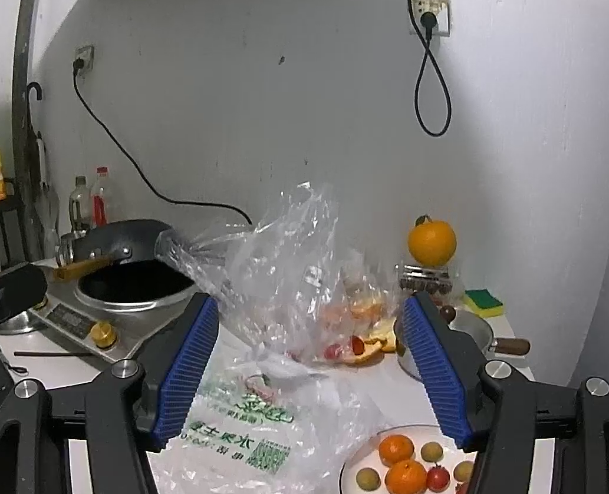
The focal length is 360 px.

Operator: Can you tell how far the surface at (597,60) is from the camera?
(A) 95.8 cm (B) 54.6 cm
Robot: B
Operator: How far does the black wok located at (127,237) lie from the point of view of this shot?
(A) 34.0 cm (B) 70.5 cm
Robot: B
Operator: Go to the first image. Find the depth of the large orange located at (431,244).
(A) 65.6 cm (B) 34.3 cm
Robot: A
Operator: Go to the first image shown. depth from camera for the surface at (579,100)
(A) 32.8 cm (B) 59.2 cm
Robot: B
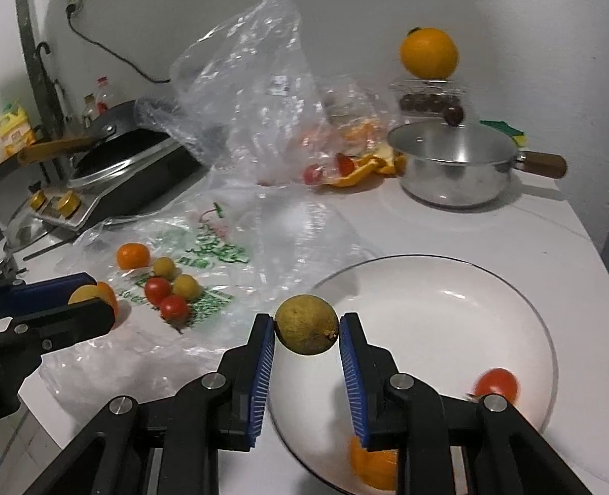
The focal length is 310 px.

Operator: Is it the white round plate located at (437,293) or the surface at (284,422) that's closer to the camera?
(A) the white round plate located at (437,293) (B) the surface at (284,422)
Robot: B
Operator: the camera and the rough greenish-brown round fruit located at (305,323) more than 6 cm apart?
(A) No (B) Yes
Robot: B
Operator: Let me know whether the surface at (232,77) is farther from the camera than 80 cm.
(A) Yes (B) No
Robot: B
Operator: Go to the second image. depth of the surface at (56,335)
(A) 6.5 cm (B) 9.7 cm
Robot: B
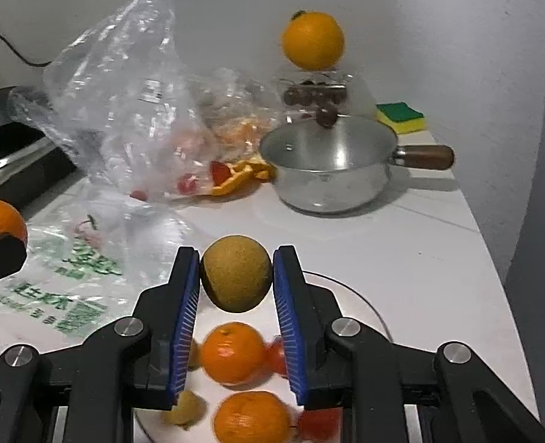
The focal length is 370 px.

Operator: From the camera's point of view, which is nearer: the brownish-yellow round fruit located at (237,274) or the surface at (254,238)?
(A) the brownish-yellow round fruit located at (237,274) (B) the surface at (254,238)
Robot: A
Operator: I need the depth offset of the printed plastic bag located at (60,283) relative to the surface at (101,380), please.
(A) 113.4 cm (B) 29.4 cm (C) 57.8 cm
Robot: B
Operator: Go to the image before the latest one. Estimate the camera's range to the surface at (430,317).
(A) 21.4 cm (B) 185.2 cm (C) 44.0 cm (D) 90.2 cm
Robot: A
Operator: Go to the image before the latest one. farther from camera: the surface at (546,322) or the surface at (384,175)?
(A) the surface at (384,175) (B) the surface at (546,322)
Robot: A
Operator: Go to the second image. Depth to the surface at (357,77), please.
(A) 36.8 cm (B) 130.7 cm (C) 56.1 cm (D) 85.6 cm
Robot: C
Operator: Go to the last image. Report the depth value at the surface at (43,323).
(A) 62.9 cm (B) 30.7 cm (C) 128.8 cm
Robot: B
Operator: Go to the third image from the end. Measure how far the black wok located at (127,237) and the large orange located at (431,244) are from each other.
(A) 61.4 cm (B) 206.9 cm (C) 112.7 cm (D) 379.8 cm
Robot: A
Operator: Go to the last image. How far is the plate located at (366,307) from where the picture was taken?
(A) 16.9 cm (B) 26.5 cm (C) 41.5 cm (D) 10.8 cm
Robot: B
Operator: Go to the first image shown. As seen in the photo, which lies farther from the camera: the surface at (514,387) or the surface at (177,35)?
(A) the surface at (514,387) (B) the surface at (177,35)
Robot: B
